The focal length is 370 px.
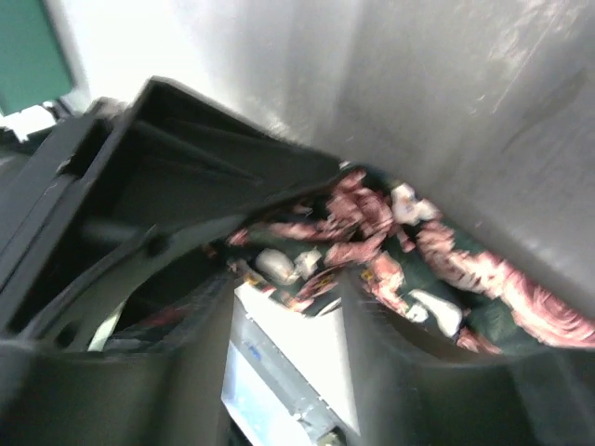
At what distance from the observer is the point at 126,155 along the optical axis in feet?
0.383

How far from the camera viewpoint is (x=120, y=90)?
1.051 ft

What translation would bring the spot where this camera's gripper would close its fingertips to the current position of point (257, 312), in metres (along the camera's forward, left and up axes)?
(0.188, 0.033, -0.060)

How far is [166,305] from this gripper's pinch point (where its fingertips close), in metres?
0.054

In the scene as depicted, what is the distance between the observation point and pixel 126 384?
5.1cm

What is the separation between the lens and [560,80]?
0.086m

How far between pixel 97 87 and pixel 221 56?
25.5 centimetres

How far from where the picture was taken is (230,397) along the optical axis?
2.249 feet

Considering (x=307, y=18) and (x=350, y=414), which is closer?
(x=307, y=18)

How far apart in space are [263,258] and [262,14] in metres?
0.100

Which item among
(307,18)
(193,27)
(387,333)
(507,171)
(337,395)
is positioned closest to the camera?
(387,333)

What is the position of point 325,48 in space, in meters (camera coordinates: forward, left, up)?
(0.133, -0.010, 0.065)

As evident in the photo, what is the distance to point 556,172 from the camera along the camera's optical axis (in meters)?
0.097

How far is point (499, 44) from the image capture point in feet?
0.301

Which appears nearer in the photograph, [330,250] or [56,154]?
[56,154]

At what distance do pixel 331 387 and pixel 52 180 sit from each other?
259 millimetres

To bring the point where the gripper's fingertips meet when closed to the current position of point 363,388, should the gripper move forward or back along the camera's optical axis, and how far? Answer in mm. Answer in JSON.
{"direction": "back", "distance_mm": 47}

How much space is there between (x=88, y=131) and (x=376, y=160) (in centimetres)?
10.2

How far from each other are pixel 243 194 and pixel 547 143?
0.302 feet

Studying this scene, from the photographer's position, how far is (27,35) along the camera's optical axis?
0.362m

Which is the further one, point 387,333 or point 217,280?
point 217,280

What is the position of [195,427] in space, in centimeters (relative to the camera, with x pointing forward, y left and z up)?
(8.7, 2.4, -4.9)

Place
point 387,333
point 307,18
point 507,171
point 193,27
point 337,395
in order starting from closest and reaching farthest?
point 387,333 < point 507,171 < point 307,18 < point 193,27 < point 337,395

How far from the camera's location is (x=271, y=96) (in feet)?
0.554

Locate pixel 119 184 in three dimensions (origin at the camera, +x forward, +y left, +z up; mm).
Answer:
(114, 56, 13)

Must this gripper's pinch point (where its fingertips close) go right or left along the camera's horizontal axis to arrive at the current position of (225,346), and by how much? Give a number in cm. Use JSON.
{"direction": "left", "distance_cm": 2.0}

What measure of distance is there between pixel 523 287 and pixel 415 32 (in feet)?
0.283
